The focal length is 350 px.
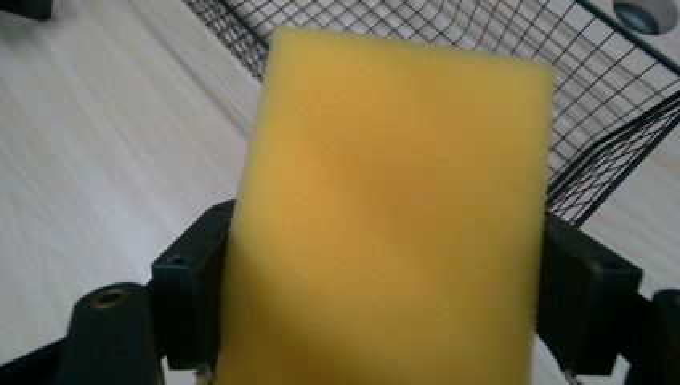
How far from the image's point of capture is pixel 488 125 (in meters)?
0.072

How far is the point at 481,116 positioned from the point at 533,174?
0.64 inches

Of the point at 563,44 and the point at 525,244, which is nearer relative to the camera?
the point at 525,244

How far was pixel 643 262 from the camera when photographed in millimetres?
218

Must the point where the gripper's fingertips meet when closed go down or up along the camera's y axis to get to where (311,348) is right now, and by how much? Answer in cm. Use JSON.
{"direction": "down", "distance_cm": 2.6}

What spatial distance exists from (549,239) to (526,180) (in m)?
0.014

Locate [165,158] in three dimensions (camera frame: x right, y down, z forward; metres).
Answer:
(-0.121, -0.024, 0.243)

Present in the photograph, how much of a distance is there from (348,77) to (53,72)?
299mm

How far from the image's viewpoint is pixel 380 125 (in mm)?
73

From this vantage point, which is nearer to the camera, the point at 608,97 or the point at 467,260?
the point at 467,260

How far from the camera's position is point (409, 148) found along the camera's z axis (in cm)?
7.2

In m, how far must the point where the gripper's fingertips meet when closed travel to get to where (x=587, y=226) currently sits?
0.190

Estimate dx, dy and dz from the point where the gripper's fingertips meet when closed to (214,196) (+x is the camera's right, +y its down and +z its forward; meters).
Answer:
(-0.093, -0.004, 0.122)

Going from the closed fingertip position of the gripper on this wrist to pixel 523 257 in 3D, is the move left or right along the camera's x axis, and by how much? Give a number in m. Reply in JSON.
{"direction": "right", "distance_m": 0.030}

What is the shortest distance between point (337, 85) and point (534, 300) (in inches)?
2.47

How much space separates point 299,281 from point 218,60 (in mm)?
242

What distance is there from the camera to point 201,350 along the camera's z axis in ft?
0.223

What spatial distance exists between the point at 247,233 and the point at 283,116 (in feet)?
0.085

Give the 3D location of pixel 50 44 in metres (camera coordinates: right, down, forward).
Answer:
(-0.227, -0.116, 0.272)

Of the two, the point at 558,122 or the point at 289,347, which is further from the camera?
the point at 558,122

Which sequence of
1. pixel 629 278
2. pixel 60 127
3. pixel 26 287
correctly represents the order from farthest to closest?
pixel 60 127, pixel 26 287, pixel 629 278

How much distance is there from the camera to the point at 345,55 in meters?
0.074

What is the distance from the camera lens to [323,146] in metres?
0.073

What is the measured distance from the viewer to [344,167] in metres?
0.072

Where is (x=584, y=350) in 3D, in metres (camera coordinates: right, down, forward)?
(0.047, 0.030, 0.066)

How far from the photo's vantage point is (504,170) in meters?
0.072

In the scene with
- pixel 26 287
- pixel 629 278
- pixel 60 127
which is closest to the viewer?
pixel 629 278
